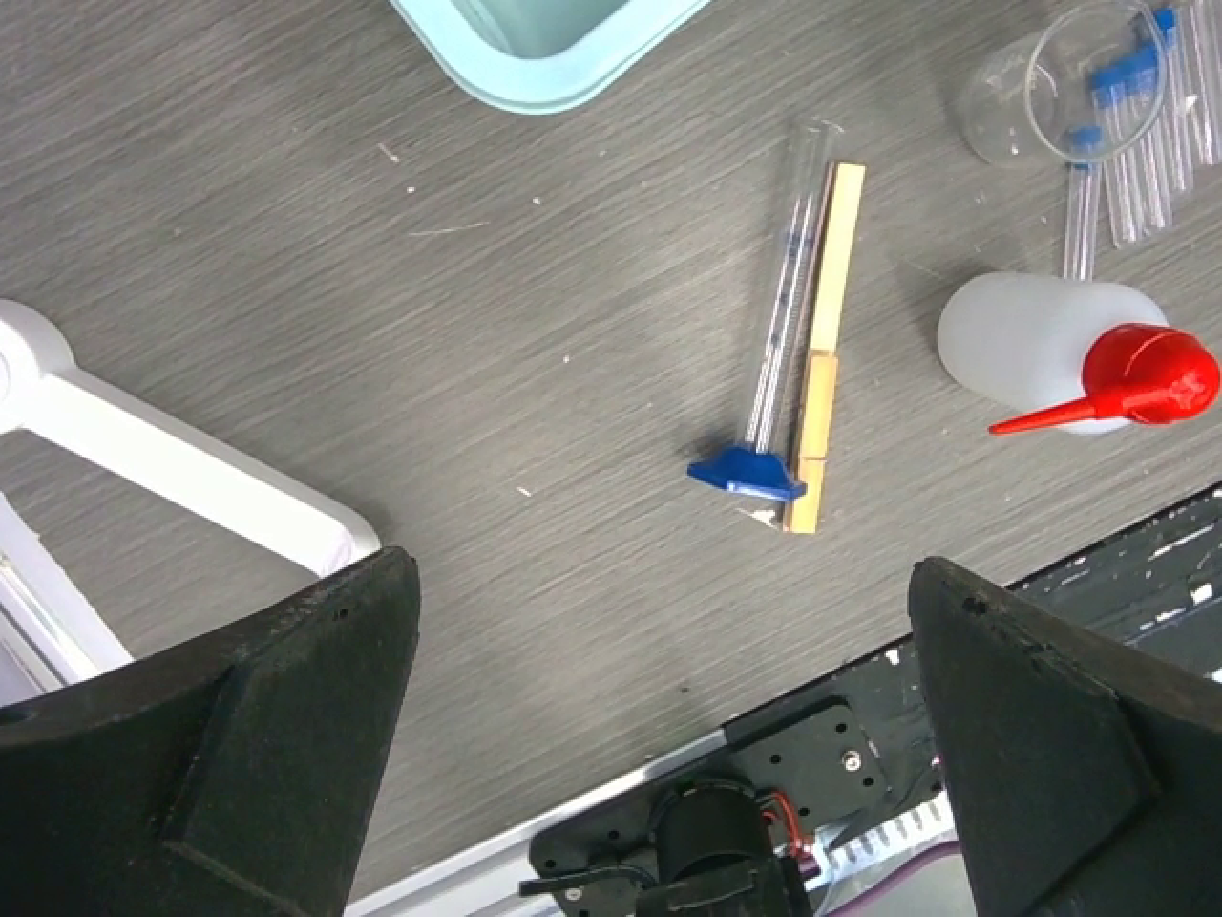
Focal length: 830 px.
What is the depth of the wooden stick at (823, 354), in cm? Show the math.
True span ≈ 17.3 cm
Edges: (799, 531), (849, 164)
Span in the image = √((849 - 799)² + (531 - 164)²) = 370 px
Depth = focal length × true span / span in the image = 830 × 17.3 / 370 = 38.8 cm
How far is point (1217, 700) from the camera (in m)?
0.080
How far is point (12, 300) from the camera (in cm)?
36.5
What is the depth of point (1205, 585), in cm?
45.6
